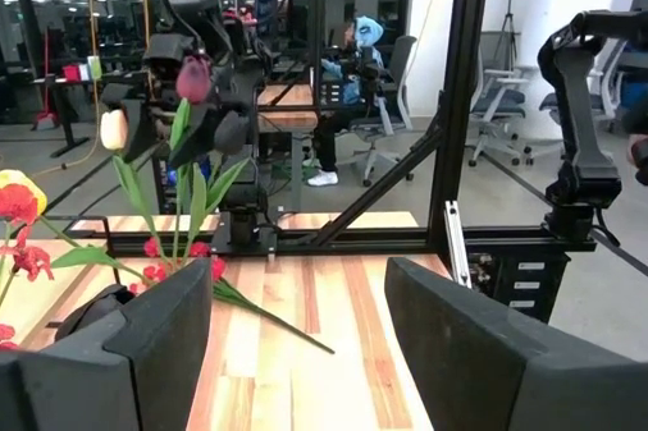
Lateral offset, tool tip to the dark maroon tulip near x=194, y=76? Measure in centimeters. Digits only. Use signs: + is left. 8.7
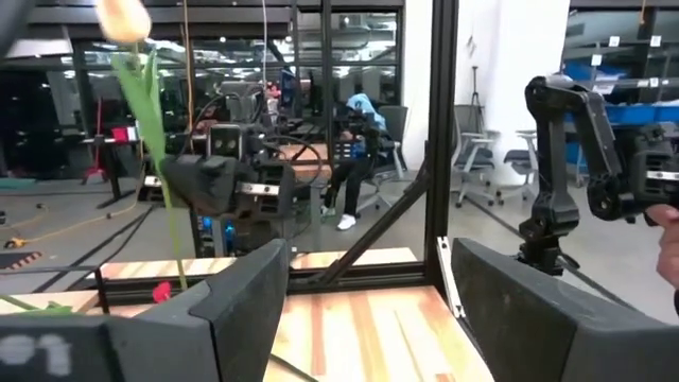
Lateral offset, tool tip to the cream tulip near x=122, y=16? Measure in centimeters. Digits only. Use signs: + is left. 17.4
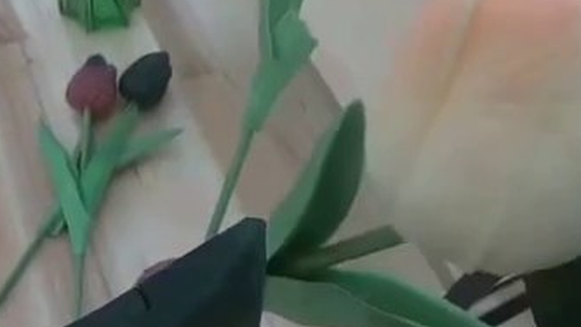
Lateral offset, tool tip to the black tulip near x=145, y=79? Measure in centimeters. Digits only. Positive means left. 15.5
